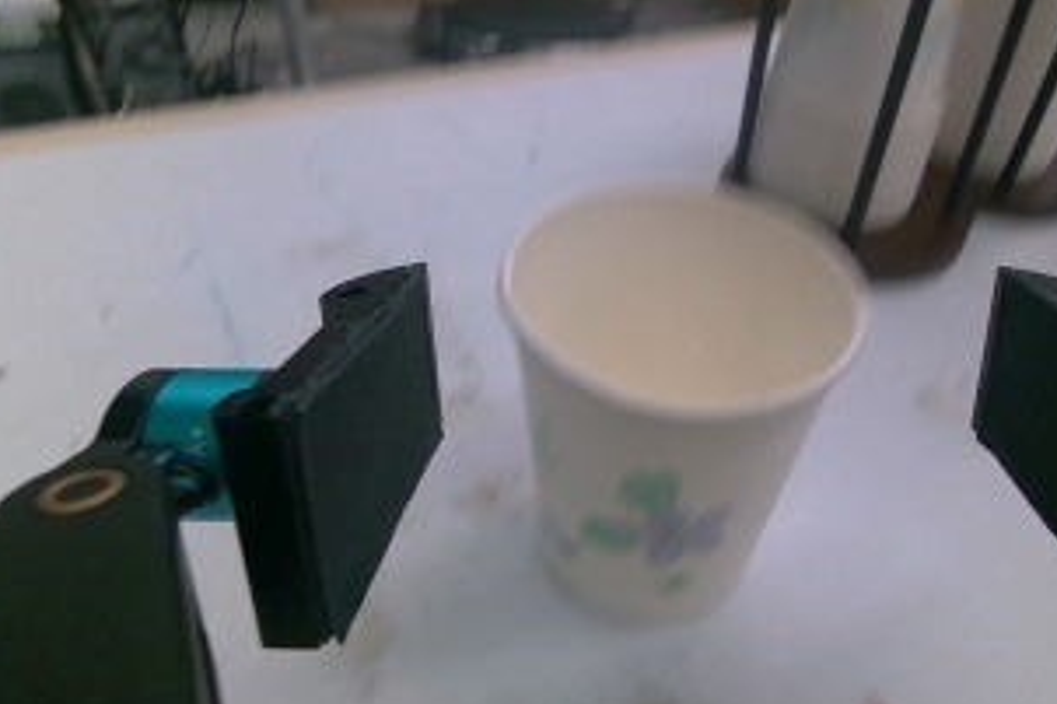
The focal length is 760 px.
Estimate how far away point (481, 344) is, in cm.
25.0
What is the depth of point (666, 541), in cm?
15.1
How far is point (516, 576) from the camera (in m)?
0.185
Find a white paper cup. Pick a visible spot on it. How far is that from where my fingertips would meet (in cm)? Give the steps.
Where the fingertips would meet: at (705, 354), depth ≈ 11.4 cm
White paper cup: at (684, 295), depth ≈ 17.6 cm
Forward = object depth - fingertip depth = 17.6 - 11.4 = 6.2 cm
Right of the fingertips ≈ 0.0 cm
Down from the fingertips ≈ -0.9 cm
Distance = sqrt(forward^2 + right^2 + down^2) = sqrt(6.2^2 + 0.0^2 + (-0.9)^2) = 6.3 cm
